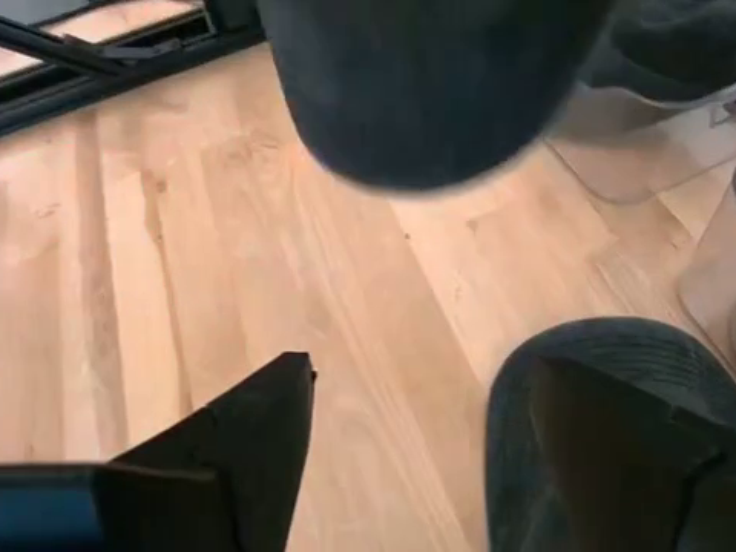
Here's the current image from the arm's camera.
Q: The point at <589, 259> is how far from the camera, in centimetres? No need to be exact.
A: The depth is 36 centimetres.
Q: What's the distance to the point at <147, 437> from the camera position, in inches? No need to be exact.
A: It's roughly 14 inches from the lens.
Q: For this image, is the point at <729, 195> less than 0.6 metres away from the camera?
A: yes
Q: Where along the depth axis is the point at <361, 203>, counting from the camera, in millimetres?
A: Approximately 416 millimetres.
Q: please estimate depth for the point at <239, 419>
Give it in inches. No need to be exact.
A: About 3 inches from the camera.
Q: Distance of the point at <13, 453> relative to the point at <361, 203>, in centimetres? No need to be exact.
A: It's about 32 centimetres.
